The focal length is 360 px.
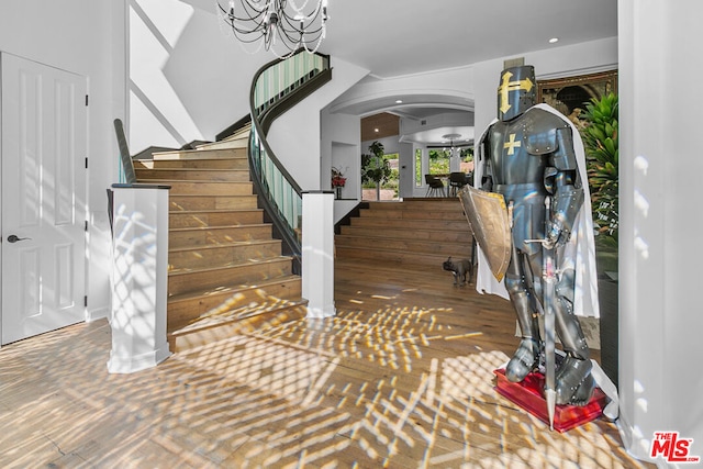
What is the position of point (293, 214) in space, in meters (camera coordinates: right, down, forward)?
(-0.69, -0.24, 4.34)

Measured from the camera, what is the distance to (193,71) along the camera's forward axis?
20.6 ft

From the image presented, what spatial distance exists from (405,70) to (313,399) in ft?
20.3

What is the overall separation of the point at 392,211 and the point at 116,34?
612 centimetres

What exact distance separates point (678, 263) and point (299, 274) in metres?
3.26

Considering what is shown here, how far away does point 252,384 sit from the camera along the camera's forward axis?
2314 mm

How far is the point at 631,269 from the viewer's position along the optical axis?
5.29ft

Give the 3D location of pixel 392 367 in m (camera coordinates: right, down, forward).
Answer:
(0.29, 0.95, 2.57)

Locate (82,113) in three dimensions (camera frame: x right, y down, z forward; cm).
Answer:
(-261, -117, 351)

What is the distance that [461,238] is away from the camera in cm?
710

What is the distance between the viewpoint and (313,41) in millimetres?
5363

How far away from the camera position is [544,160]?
1947 mm

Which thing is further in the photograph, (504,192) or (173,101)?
(173,101)

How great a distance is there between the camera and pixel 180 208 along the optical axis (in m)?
4.11

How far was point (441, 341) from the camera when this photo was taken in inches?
121

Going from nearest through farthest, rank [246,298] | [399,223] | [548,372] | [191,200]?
[548,372] < [246,298] < [191,200] < [399,223]

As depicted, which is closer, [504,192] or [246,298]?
[504,192]

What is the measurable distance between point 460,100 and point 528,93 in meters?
5.22

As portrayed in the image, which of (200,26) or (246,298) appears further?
(200,26)

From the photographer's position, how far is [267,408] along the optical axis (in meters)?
2.05

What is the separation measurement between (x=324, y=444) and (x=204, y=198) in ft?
10.8

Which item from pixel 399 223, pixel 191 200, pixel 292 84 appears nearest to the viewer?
pixel 191 200

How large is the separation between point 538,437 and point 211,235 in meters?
3.39
